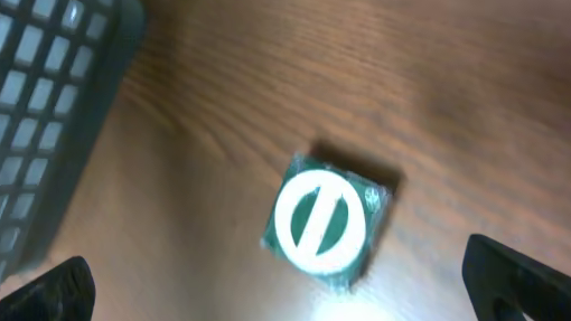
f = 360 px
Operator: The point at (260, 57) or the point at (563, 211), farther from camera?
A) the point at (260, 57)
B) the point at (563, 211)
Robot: A
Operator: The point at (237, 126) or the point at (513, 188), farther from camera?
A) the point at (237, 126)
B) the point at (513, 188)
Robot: A
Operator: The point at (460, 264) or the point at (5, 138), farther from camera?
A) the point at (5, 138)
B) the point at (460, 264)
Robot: A
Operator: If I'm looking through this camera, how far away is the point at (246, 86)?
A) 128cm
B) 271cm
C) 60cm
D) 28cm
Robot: D
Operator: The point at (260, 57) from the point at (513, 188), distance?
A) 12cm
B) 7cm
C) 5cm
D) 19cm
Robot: D
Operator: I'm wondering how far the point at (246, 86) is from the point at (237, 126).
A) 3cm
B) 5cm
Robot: A
